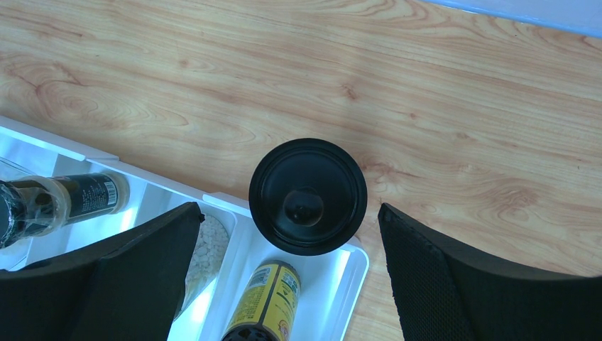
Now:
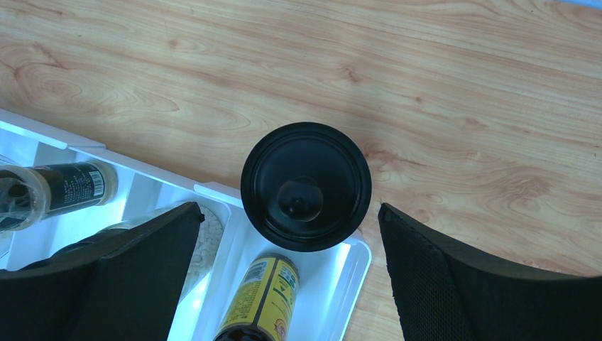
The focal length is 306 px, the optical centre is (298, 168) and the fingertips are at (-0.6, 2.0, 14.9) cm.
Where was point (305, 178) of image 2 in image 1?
[308, 188]
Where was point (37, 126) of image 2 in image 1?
[56, 139]
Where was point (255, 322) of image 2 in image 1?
[261, 322]
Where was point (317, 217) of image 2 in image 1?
[318, 223]
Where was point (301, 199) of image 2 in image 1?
[304, 207]
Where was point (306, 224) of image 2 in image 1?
[308, 230]
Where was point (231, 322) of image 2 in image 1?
[238, 322]
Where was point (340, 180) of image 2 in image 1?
[339, 190]
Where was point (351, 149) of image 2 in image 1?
[349, 163]
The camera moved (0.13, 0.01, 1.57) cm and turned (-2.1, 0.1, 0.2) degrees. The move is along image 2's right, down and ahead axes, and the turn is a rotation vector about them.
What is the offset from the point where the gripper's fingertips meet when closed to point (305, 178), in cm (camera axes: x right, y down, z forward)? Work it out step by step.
In image 1: (308, 188)
Lens distortion: small
Without the rotation = (308, 188) rotated by (2.1, -0.1, -0.2) degrees = (307, 177)
Shift in x = 307 - 305 = 2 px, too small to triangulate
Depth by eye ≈ 13.6 cm
Right of the camera = (x - centre x) · depth / focal length = (305 - 298) · 13.6 / 306 = 0.3 cm
Down from the camera = (y - centre y) · depth / focal length = (178 - 168) · 13.6 / 306 = 0.4 cm
From the fingertips = (right, down, depth) - fingertips = (0.3, 0.4, 13.6) - (-0.6, 2.0, 14.9) = (0.9, -1.6, -1.3) cm
Between the fingers? no
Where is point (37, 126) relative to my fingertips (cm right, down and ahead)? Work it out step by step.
In image 1: (56, 139)
Lens distortion: small
Without the rotation = (56, 139) rotated by (2.1, -0.1, -0.2) degrees = (54, 128)
Shift in x = 54 - 37 = 17 px
Pixels from centre = 54 - 298 = -244 px
Depth = (focal length · move right - pixels from centre · move ahead) / shift = (306 · 0.13 - (-244) · 1.57) / 17 = (39.78 - (-383.08)) / 17 = 422.86 / 17 = 24.9 cm
Right of the camera ≈ -21.5 cm
Down from the camera ≈ -3.5 cm
From the fingertips = (right, down, depth) - fingertips = (-21.5, -3.5, 24.9) - (-0.6, 2.0, 14.9) = (-20.9, -5.5, 10.0) cm
Between the fingers? no
